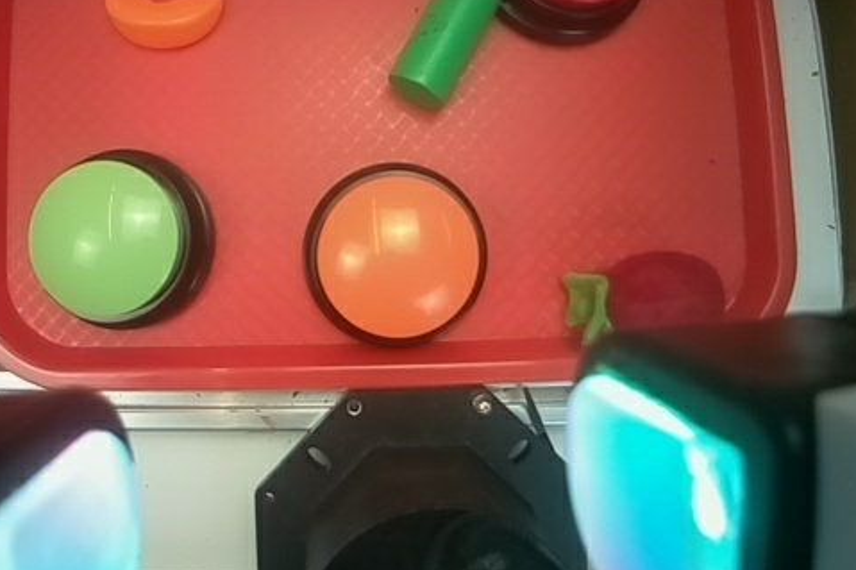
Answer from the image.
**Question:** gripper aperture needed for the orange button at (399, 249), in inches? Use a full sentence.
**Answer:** The orange button at (399, 249) is roughly 3.2 inches across.

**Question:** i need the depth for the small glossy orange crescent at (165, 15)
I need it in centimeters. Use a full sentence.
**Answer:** The range from the camera to the small glossy orange crescent at (165, 15) is 29.2 centimeters.

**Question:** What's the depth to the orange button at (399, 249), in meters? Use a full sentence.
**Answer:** From the viewpoint of this photo, the orange button at (399, 249) is 0.261 meters away.

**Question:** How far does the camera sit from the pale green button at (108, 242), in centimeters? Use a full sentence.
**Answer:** Seen from the camera, the pale green button at (108, 242) lies at a depth of 25.9 centimeters.

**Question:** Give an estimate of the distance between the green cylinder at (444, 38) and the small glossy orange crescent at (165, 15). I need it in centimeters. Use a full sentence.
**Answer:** Between the green cylinder at (444, 38) and the small glossy orange crescent at (165, 15), the distance is 13.9 centimeters.

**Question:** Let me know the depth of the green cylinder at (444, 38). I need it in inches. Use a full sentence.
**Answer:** Measured from the camera, the green cylinder at (444, 38) is 10.8 inches away.

